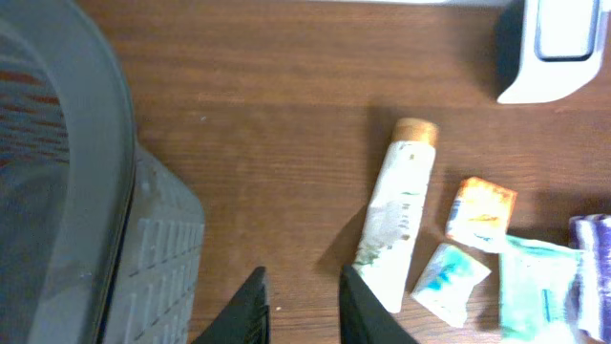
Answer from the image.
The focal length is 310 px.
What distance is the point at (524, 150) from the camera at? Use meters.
Depth: 0.394m.
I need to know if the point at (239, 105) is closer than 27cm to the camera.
no
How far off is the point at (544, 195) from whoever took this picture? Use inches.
Estimated at 15.2in.
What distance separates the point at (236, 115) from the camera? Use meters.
It's 0.382m away.
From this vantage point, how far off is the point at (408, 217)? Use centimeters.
Roughly 32.7cm.
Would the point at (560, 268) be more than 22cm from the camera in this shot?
yes
